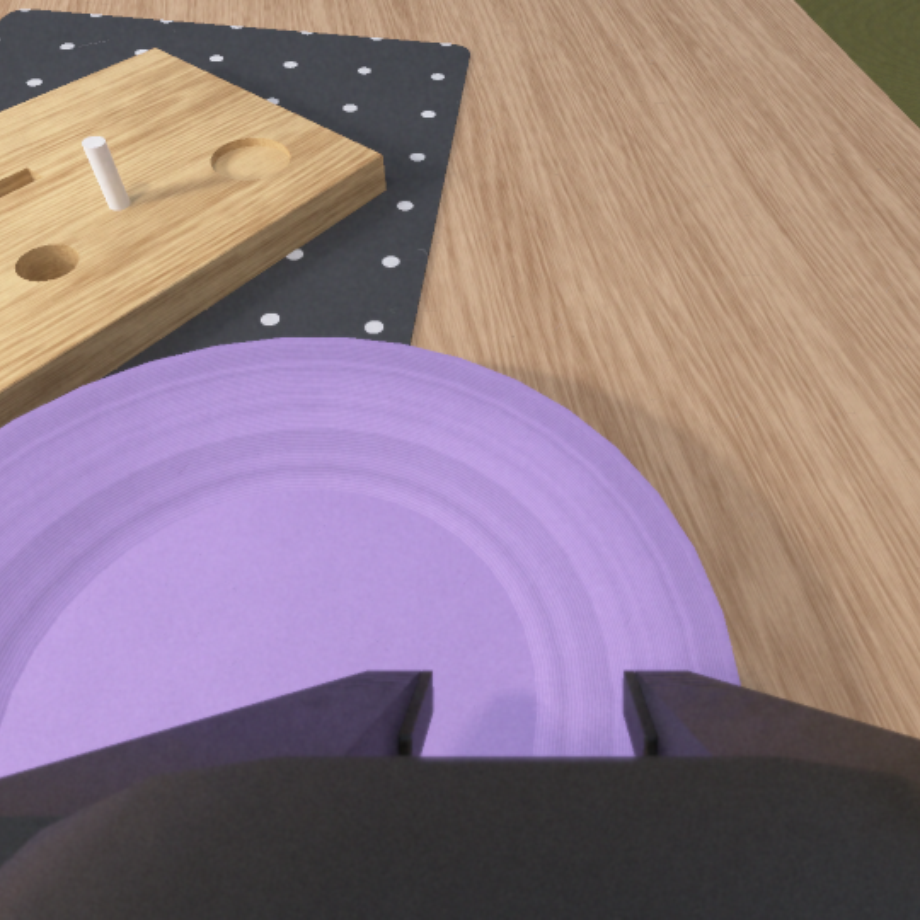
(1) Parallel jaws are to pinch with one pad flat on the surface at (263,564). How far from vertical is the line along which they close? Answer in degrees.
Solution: 0 degrees
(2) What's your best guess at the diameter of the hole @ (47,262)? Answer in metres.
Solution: 0.02 m
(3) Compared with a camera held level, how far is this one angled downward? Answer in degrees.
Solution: 52 degrees
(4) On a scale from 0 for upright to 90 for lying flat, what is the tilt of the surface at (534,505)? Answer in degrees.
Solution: 67 degrees
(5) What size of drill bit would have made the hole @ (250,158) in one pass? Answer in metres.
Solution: 0.03 m
